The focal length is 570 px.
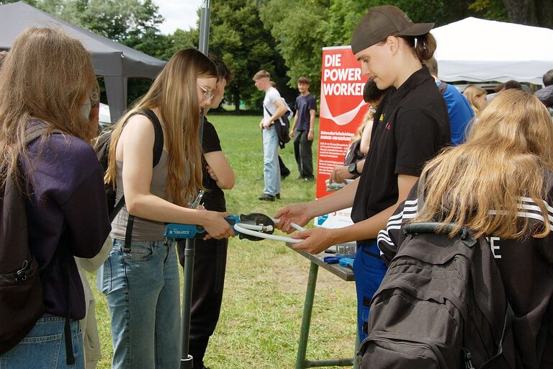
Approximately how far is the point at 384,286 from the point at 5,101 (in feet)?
3.82

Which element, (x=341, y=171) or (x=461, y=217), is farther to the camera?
(x=341, y=171)

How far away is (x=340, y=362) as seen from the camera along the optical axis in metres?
3.38

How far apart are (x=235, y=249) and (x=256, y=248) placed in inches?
10.0

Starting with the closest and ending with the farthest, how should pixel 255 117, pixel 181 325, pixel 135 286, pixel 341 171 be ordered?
pixel 135 286
pixel 181 325
pixel 341 171
pixel 255 117

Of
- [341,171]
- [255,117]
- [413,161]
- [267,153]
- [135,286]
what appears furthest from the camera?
[255,117]

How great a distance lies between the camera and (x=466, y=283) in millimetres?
1365

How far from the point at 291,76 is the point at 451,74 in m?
33.8

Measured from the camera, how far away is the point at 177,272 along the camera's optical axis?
103 inches

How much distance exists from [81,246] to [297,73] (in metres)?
40.2

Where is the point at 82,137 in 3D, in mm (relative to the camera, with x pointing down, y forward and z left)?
(-138, 1658, 568)

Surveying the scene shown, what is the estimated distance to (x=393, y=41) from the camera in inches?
85.2

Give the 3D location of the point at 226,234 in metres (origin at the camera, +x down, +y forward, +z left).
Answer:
(0.22, 2.46, 0.22)

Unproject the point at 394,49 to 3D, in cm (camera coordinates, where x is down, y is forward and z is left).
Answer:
(-52, 217, -45)

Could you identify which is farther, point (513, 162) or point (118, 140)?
point (118, 140)

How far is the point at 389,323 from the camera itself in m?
1.42

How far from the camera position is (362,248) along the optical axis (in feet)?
7.56

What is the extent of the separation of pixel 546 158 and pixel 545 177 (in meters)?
0.09

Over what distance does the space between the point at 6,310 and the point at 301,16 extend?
135 ft

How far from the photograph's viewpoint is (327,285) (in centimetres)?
541

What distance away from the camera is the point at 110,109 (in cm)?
809

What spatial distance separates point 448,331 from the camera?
133 centimetres

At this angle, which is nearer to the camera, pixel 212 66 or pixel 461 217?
pixel 461 217
